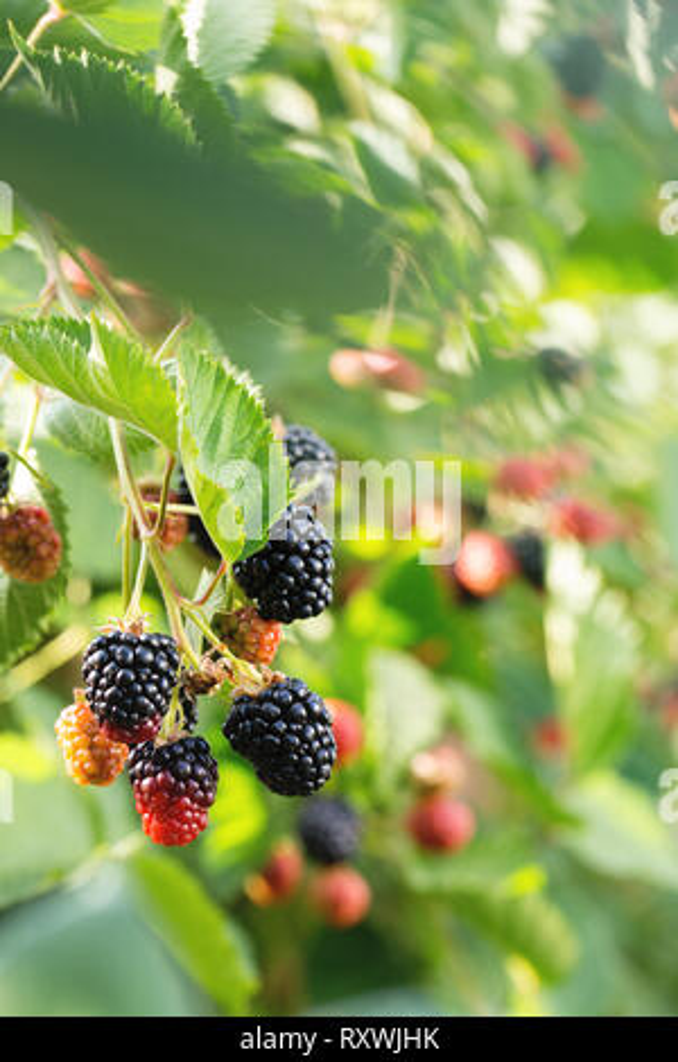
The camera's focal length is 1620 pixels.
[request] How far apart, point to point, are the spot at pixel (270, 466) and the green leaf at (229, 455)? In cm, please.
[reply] 1.0 cm
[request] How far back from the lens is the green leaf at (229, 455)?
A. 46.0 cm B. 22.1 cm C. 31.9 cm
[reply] C
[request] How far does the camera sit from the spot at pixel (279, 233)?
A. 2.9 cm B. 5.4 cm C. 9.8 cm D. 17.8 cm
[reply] D
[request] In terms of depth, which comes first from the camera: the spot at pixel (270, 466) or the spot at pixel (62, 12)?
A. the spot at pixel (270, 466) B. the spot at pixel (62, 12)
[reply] A
